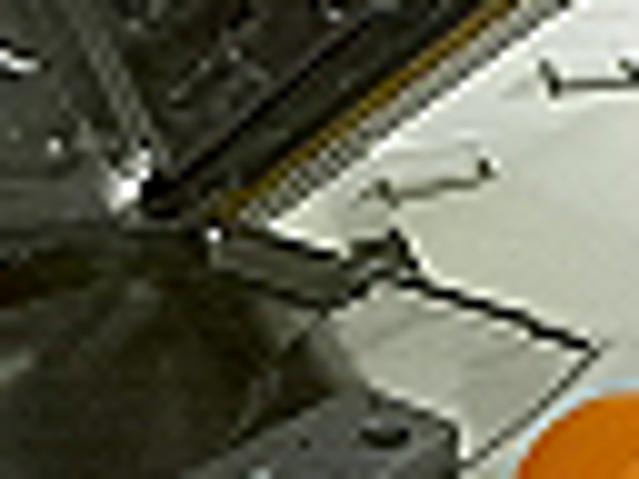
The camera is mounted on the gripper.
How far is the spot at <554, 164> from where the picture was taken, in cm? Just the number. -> 112.6
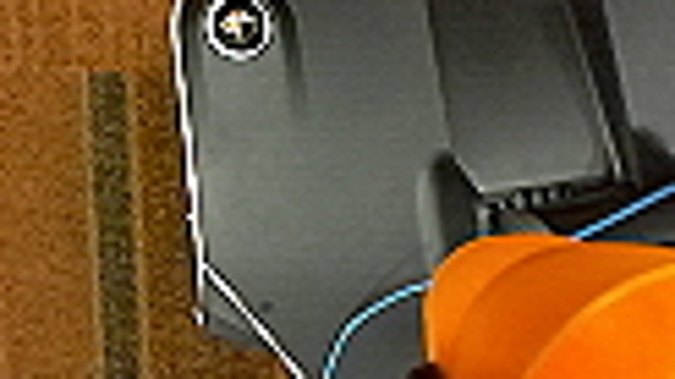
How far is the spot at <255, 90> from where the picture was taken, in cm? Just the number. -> 41.3
